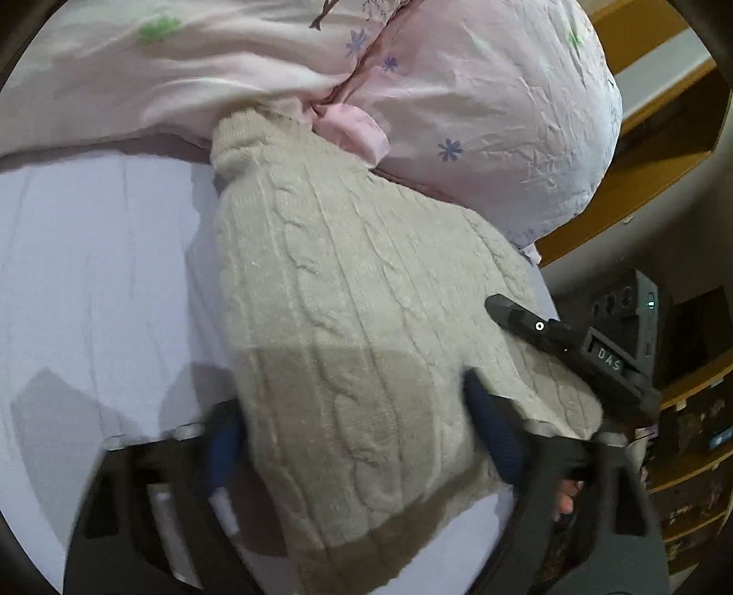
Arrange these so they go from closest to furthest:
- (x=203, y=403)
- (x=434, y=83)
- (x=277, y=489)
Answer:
(x=277, y=489), (x=203, y=403), (x=434, y=83)

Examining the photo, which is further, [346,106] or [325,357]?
[346,106]

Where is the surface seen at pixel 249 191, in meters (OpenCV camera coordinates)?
(-0.047, -0.046, 0.105)

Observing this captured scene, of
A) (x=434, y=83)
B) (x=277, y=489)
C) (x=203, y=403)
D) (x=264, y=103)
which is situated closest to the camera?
(x=277, y=489)

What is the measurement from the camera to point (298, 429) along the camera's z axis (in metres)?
0.08

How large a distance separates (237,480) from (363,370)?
0.07m

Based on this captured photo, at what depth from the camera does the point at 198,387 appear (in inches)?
3.81

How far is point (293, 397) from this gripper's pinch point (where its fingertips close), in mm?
53

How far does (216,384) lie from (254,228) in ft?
0.21

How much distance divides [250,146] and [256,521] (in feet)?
0.57

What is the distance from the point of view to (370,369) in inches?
3.47

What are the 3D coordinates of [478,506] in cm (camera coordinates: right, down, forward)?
(8.9, 15.6, 15.9)

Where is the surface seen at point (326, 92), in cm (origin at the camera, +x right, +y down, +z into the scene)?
(-2.6, -15.7, 16.7)

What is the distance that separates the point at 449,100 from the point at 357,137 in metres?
0.08

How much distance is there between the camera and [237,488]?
0.286 feet

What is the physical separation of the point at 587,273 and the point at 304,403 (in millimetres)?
2378

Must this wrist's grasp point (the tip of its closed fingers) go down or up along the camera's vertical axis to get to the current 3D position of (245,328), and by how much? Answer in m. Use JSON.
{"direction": "up", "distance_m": 0.026}

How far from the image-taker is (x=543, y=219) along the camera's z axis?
352 mm

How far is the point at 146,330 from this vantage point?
91 mm

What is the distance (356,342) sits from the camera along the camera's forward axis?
0.09 metres

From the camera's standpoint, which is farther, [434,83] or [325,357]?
[434,83]

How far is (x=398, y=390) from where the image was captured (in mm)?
90

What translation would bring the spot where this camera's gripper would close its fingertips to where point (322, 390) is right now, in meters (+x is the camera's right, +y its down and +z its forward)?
(-0.012, -0.008, -0.049)

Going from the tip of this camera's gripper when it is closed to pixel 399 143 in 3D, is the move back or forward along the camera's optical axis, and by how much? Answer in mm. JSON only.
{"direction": "forward", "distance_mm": 78}

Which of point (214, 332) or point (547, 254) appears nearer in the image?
point (214, 332)

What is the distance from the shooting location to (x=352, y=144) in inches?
7.76

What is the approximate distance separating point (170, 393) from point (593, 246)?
2212 mm
